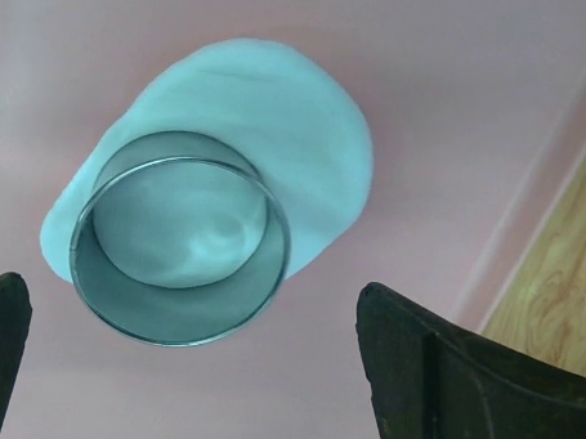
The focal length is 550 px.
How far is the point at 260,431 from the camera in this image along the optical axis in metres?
0.268

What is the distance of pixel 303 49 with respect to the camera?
19.0cm

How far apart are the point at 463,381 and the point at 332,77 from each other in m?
0.123

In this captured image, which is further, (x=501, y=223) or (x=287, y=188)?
(x=501, y=223)

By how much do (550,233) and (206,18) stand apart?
0.168 meters

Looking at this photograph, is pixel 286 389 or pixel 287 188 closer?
pixel 287 188

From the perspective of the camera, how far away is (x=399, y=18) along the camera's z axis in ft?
0.633

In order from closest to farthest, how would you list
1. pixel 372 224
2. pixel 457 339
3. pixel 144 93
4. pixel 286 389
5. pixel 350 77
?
pixel 457 339 < pixel 144 93 < pixel 350 77 < pixel 372 224 < pixel 286 389

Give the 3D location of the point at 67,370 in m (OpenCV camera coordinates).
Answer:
(-0.098, 0.066, 0.229)

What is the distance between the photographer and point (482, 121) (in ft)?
0.711

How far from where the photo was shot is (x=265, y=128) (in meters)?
0.186

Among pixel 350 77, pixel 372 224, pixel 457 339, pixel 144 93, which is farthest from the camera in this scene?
pixel 372 224

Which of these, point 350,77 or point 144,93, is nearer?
point 144,93

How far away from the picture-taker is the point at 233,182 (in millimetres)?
193

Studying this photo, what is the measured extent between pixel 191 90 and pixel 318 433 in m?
0.183

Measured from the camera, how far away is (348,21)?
7.46 inches

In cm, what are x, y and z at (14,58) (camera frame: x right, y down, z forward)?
(-9.1, -5.3, 17.0)

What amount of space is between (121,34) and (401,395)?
0.137 meters

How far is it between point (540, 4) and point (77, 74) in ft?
0.521

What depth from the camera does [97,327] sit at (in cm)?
22.2

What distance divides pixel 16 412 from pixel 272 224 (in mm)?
149

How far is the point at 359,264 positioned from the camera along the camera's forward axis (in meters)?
0.235

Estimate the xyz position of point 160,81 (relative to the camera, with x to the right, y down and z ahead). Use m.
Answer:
(-0.043, -0.045, 0.174)
